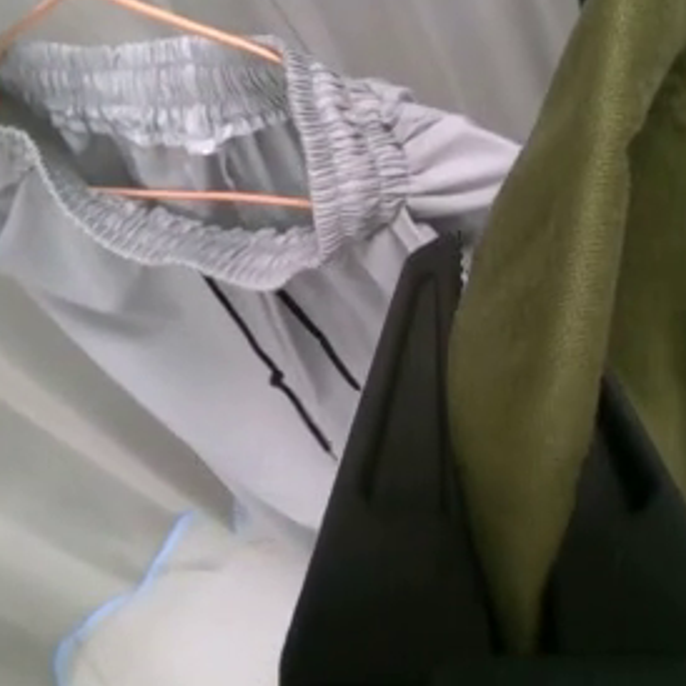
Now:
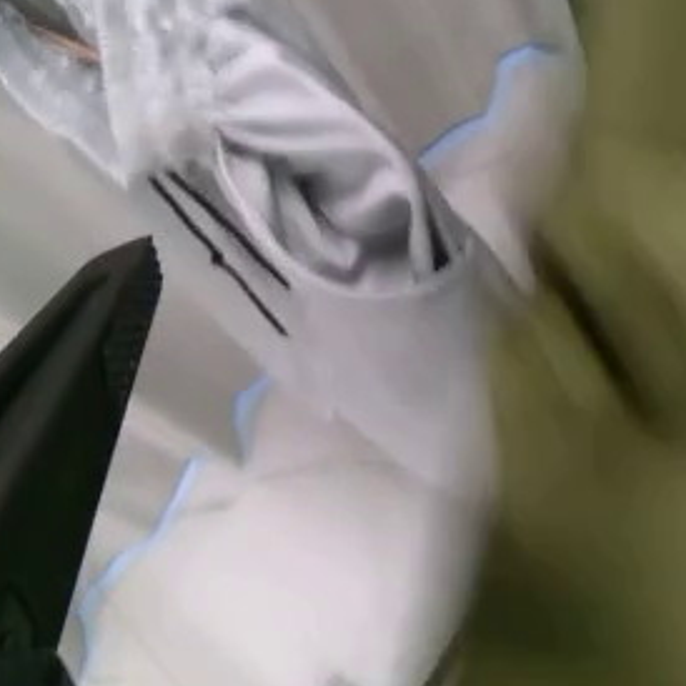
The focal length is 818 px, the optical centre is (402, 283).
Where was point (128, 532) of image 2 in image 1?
[110, 584]
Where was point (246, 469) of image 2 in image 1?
[237, 532]
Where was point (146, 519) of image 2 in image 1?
[132, 572]
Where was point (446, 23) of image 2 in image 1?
[474, 108]
